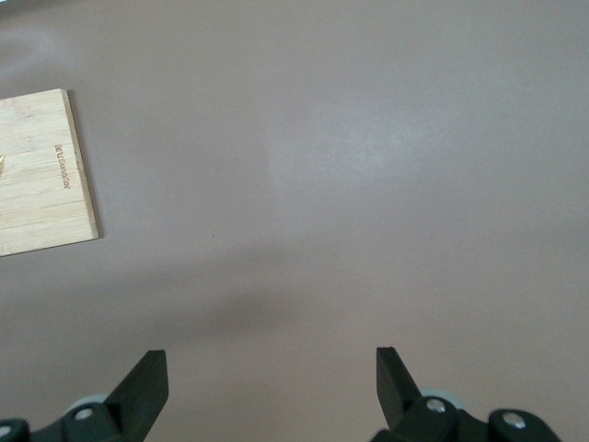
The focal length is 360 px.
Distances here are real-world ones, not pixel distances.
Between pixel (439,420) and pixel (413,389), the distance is 0.017 metres.
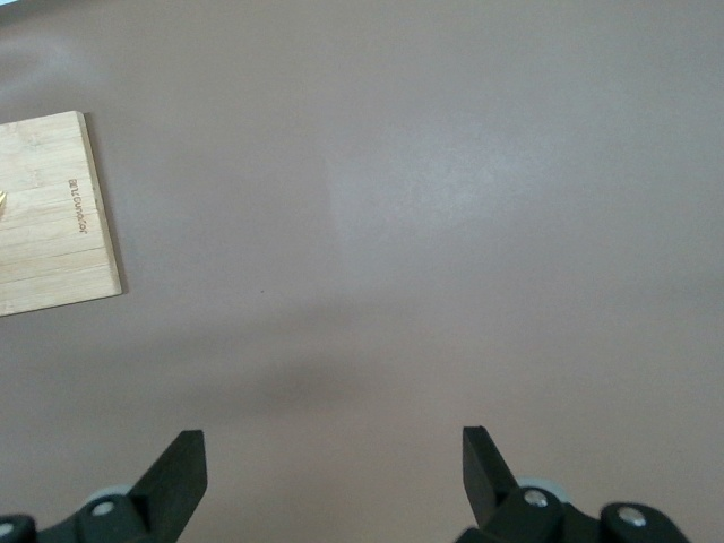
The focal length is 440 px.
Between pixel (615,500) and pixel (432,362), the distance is 0.310 metres.
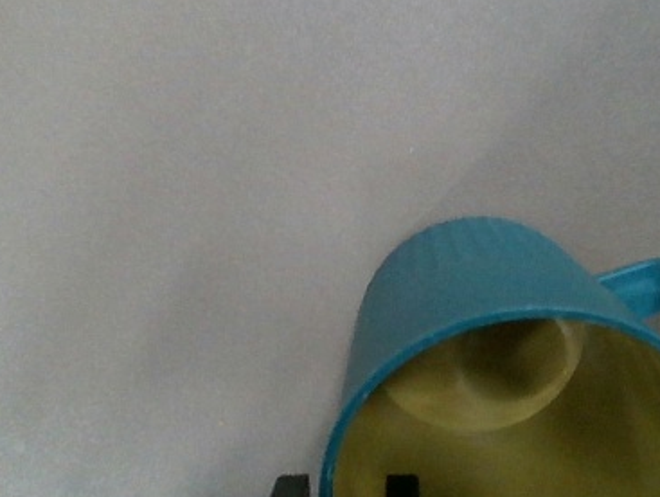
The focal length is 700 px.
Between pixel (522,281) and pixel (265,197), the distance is 0.096 metres.
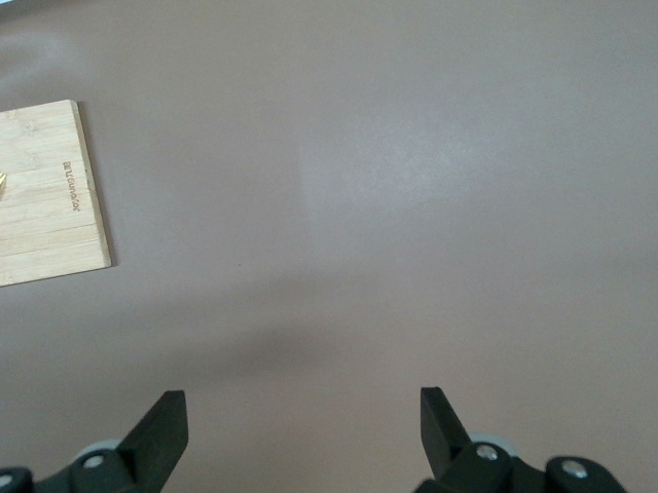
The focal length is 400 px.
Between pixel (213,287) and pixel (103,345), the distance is 0.188 metres.
